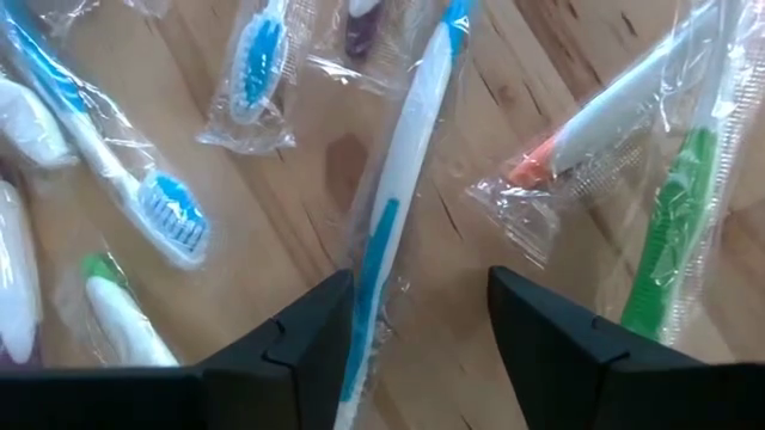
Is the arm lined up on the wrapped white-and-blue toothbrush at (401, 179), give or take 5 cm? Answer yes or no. yes
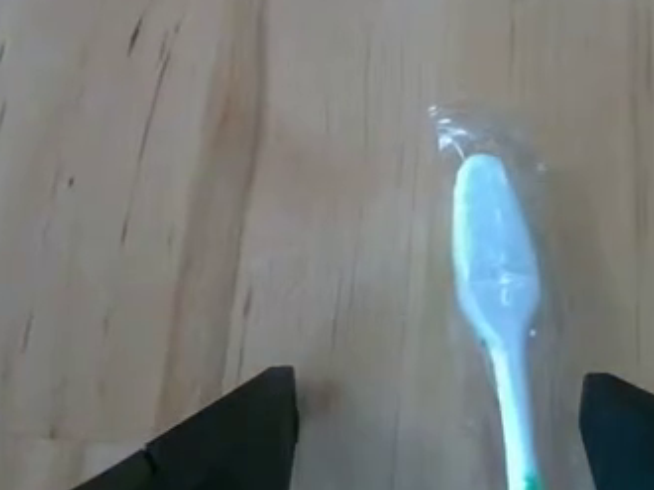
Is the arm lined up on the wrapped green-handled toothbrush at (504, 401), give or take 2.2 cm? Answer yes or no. yes
